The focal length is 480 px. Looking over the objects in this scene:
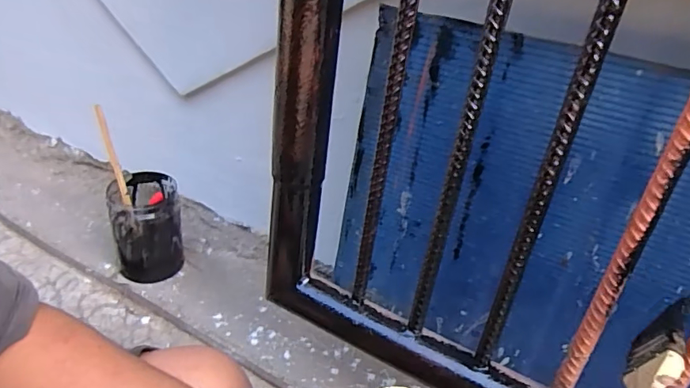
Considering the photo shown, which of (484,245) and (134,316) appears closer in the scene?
(484,245)

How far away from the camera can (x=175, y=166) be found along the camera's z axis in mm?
770

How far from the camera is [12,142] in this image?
0.961 metres

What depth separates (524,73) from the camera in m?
0.409

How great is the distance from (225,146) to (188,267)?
0.185 metres

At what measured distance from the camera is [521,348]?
0.496 m

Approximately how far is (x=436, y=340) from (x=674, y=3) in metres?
0.346

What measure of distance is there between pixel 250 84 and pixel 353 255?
26.7 cm

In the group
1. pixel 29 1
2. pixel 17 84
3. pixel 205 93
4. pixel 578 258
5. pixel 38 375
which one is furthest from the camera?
pixel 17 84

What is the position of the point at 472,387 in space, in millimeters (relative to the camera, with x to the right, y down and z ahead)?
(107, 162, 401)

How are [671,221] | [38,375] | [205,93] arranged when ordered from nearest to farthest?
[38,375] < [671,221] < [205,93]

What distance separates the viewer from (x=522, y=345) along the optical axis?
495mm

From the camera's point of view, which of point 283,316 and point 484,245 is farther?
point 283,316

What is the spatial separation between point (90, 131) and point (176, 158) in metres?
0.236

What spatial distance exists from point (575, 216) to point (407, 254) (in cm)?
17.5

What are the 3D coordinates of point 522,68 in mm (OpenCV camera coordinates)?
(151, -106, 407)

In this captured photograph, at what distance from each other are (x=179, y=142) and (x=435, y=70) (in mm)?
460

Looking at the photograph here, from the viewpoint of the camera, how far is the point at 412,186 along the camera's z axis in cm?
49.5

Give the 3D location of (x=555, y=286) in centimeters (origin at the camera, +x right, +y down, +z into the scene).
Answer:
(20.0, 8.8, 45.7)

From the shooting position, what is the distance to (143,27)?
0.704 m

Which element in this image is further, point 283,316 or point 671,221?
point 283,316

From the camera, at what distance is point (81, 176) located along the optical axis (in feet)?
2.912

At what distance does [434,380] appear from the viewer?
1.361ft
